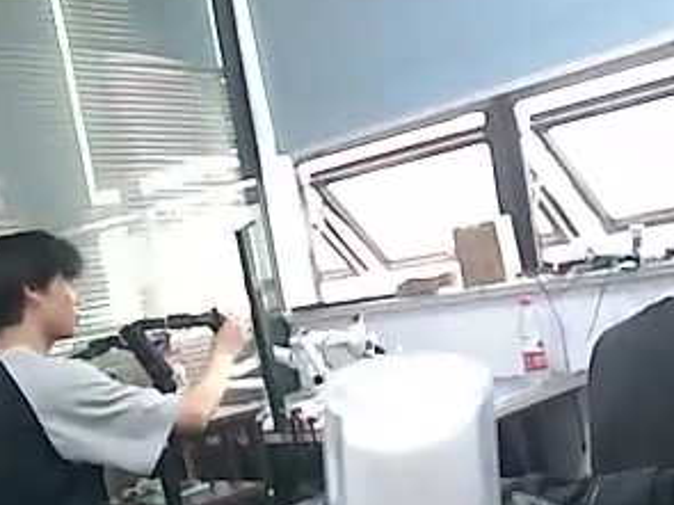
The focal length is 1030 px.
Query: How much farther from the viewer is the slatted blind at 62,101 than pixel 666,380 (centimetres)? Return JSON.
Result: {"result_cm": 272}
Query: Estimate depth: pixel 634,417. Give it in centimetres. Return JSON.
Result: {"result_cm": 81}
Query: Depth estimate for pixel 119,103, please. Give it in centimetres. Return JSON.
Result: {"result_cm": 361}
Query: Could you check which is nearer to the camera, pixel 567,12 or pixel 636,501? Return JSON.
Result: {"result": "pixel 636,501"}
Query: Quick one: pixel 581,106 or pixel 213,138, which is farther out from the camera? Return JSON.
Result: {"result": "pixel 213,138"}
